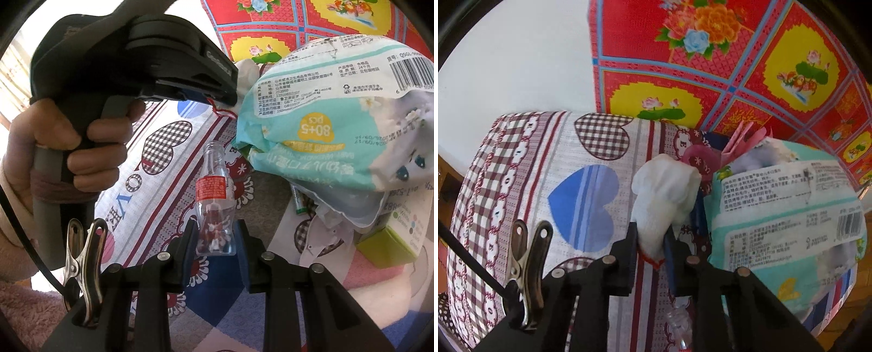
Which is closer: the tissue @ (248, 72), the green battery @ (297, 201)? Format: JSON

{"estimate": "green battery"}

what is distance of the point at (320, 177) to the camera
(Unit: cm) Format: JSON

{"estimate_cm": 8.3}

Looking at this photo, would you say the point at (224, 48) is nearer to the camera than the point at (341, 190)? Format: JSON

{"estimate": false}

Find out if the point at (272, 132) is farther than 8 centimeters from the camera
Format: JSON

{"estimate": true}

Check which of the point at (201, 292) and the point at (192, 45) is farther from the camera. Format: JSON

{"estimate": "point at (201, 292)"}

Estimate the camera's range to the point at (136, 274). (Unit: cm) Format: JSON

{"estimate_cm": 6.8}

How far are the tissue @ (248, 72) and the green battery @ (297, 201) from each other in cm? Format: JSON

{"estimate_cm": 15.3}

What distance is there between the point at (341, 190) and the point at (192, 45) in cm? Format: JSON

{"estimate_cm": 10.7}

